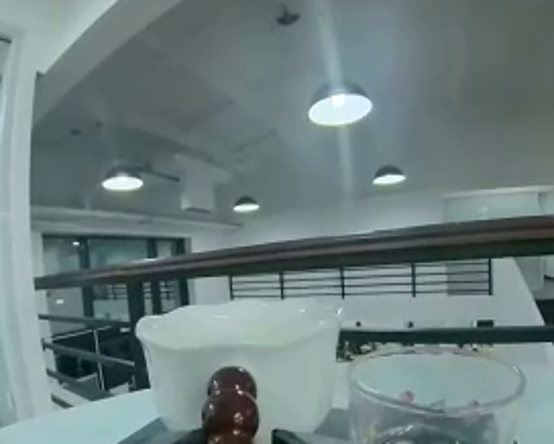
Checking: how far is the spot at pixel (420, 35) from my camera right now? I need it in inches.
122.2 in
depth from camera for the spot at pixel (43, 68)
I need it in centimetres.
142.7 cm
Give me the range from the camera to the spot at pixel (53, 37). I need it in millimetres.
1435 mm
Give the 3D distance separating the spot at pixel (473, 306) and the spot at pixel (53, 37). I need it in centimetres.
606.0 cm
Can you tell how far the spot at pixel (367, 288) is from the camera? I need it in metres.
5.523 m
